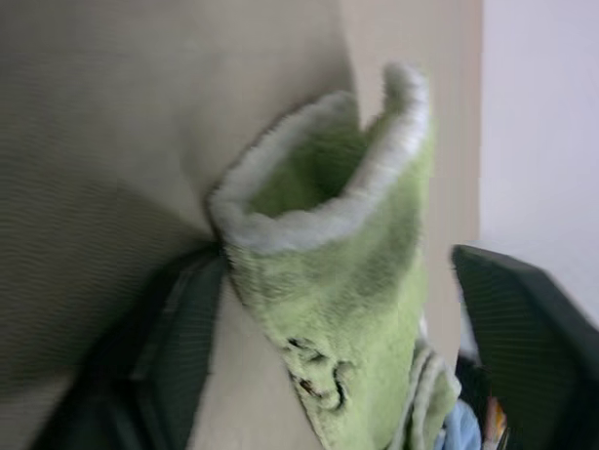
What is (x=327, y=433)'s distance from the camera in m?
0.15

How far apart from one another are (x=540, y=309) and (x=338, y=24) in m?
0.11

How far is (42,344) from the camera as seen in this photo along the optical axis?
6.7 cm

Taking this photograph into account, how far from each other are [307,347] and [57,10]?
9.7 cm

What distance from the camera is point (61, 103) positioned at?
0.06m

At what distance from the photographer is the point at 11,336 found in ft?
0.21

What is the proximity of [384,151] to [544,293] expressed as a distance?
0.158 ft

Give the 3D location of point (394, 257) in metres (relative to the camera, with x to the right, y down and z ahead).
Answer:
(0.029, 0.010, 0.119)

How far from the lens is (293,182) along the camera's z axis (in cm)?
10.8

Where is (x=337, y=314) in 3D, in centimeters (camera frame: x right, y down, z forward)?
(1.1, 2.6, 11.2)

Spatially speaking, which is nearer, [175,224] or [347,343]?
[175,224]

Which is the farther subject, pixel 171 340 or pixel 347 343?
pixel 347 343

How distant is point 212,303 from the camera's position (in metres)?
0.08

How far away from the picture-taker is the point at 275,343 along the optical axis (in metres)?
0.11

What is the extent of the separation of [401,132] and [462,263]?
3.7cm

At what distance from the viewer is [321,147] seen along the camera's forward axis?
11.4 cm

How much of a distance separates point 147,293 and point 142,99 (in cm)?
3.8

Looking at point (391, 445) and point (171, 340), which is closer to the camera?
point (171, 340)

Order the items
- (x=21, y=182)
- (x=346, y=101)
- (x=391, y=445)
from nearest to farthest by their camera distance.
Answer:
(x=21, y=182)
(x=346, y=101)
(x=391, y=445)

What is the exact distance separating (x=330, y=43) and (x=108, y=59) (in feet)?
0.27

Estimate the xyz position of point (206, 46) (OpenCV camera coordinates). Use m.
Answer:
(-0.021, -0.040, 0.086)

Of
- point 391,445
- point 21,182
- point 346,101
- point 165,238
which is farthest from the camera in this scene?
point 391,445

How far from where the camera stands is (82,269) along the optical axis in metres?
0.07
